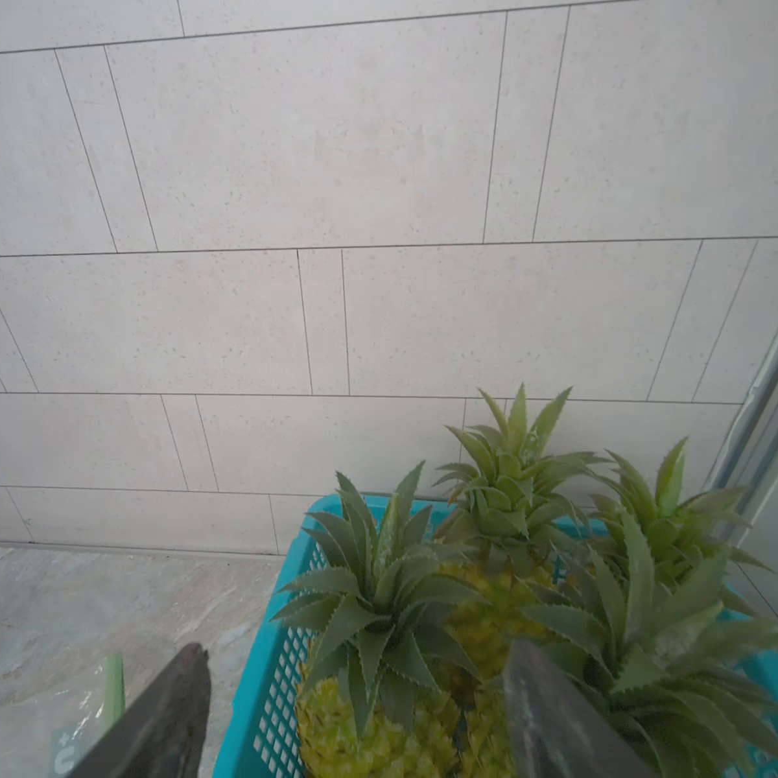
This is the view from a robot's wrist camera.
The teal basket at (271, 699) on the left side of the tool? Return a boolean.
true
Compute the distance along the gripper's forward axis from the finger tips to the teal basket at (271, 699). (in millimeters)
Around 130mm forward.
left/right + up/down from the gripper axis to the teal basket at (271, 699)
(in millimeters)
Shift 62mm left and 222mm down.
